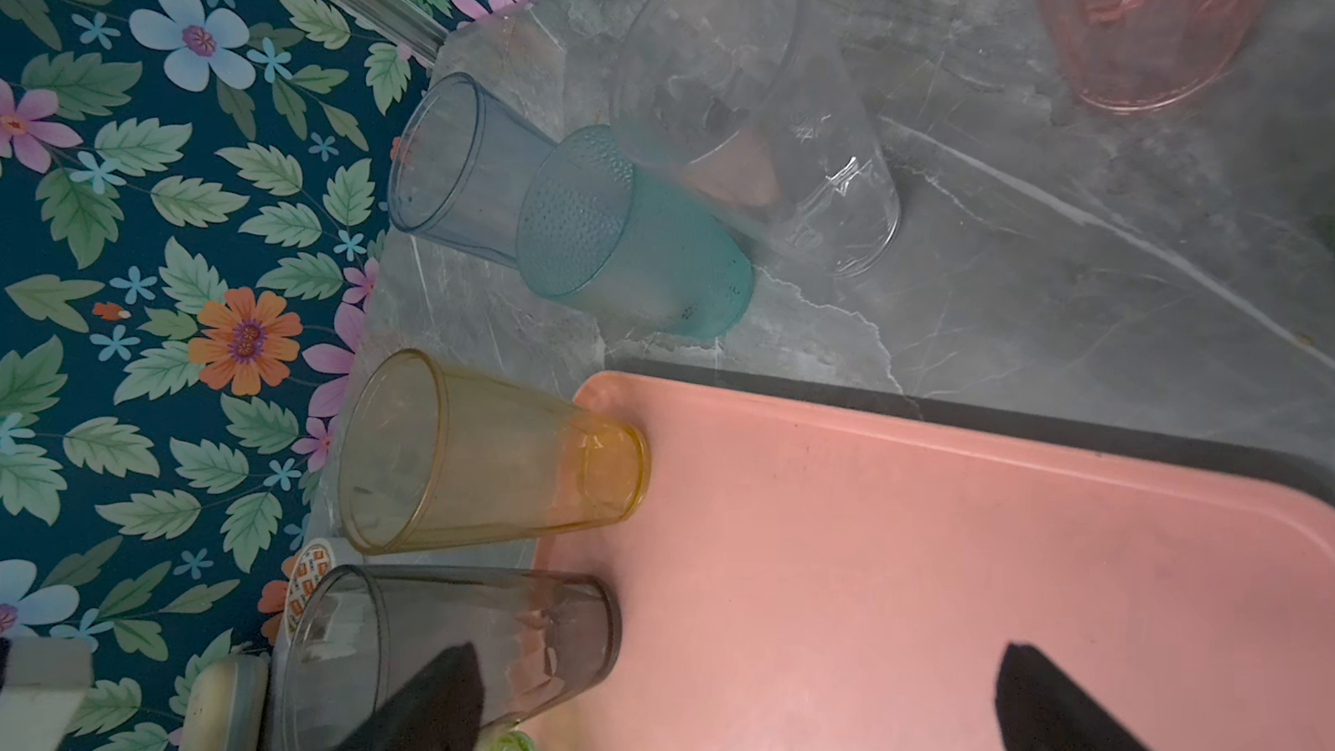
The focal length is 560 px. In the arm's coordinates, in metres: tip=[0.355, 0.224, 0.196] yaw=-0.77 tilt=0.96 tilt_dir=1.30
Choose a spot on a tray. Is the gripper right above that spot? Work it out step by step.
Tray: pixel (834, 560)
Spot straight below the gripper: (970, 608)
Gap right in the picture ≈ -0.058 m
Gap up in the picture ≈ 0.019 m
Picture right, in the arm's axes = (cos(yaw), sin(yaw)) = (cos(-0.77), sin(-0.77)) = (0.718, -0.696)
Picture up, in the arm's axes = (-sin(yaw), cos(yaw)) = (0.696, 0.718)
Move = gap right × picture right + gap up × picture up = -0.058 × (0.718, -0.696) + 0.019 × (0.696, 0.718) = (-0.028, 0.054) m
Goal = tip + move = (0.355, 0.224) + (-0.028, 0.054) = (0.327, 0.278) m
Distance to move = √((-0.028)² + 0.054²) = 0.061 m
Lined up (within 0.02 m)? 0.061 ≥ 0.02, so no
